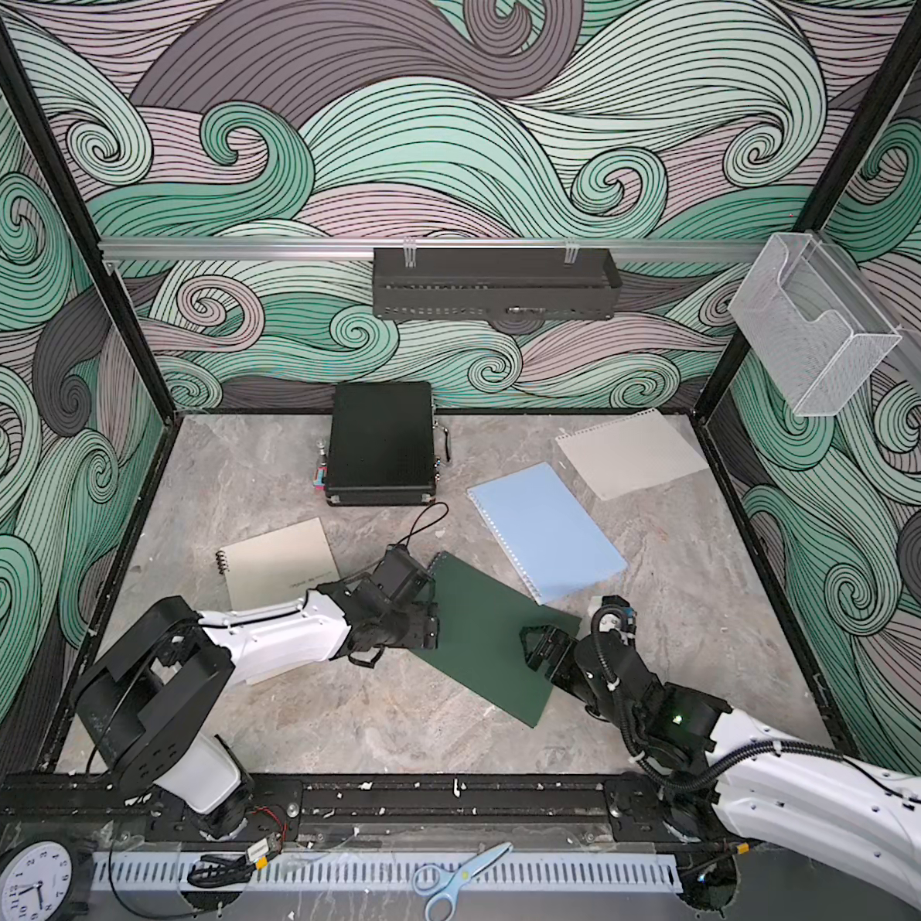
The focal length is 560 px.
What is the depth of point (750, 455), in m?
1.12
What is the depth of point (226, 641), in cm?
48.9
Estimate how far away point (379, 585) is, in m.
0.70
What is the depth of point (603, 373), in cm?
121.2
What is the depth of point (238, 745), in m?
0.81
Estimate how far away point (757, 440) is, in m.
1.10
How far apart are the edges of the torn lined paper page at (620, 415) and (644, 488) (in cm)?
18.8
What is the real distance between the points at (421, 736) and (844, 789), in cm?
50.0
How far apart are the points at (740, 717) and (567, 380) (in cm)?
77.9
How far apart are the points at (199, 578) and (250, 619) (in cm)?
51.1
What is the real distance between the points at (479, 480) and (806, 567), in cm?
58.2
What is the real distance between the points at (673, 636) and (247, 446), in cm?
87.1
